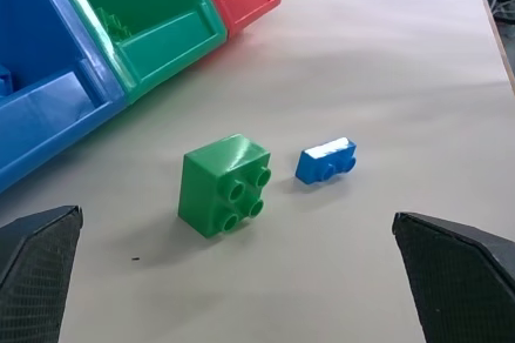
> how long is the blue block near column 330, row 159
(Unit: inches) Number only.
1.3
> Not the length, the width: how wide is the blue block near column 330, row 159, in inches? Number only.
0.7
